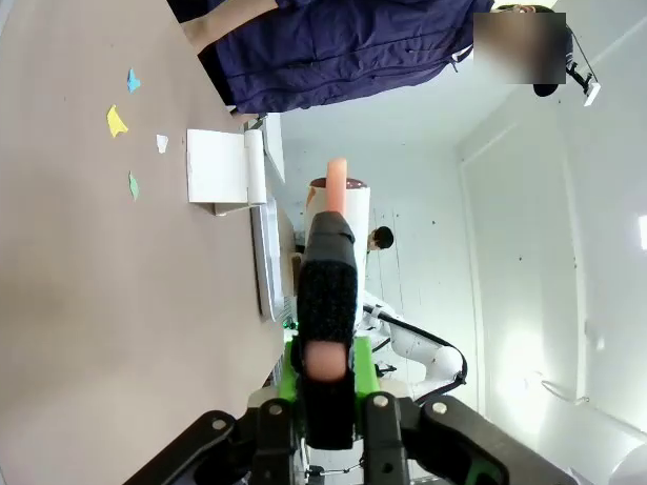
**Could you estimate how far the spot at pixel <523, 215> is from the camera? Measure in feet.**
10.5 ft.

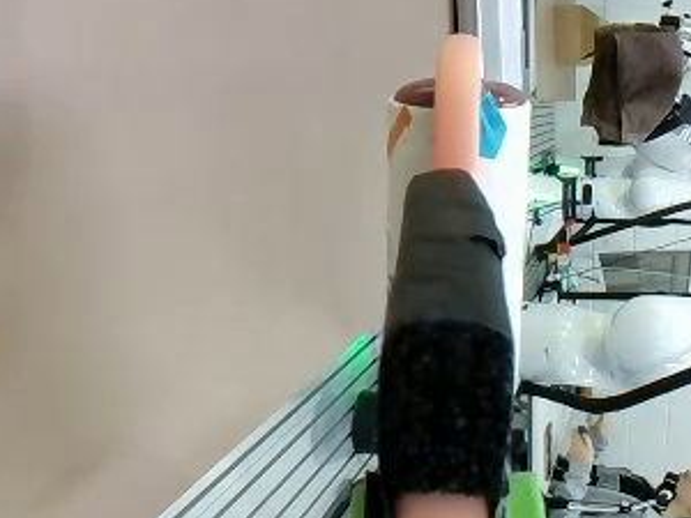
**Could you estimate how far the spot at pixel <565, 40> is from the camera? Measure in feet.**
8.7 ft.

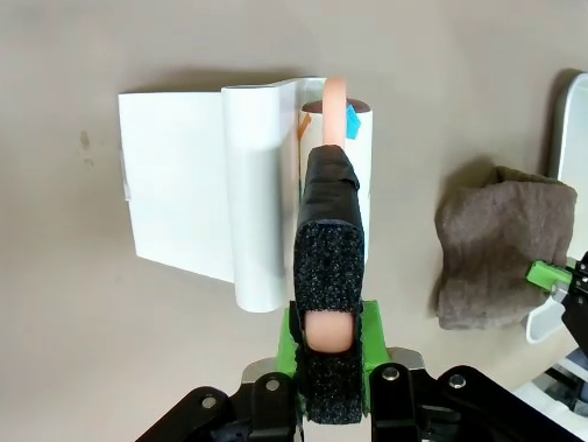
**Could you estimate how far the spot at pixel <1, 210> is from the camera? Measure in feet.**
0.7 ft.

